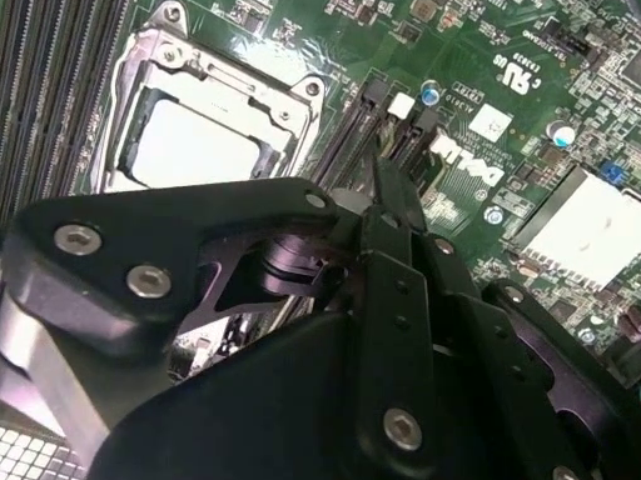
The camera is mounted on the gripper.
Query: Taking depth into account, what's the distance between point x=602, y=296 and point x=501, y=460? (in inches)
Result: 7.4
Query: Distance, point x=80, y=438 to point x=170, y=60? (in inches)
Result: 5.7
Query: I want the one farther from the camera, point x=80, y=438 or point x=118, y=113.
Result: point x=118, y=113
Query: Tell me how much more distant point x=602, y=296 is than point x=61, y=381. (in inches)
Result: 6.1
Query: Give me the range from the camera to point x=511, y=436. (in inches)
Result: 2.8
Query: the depth at point x=170, y=60? (in inches)
Result: 7.1
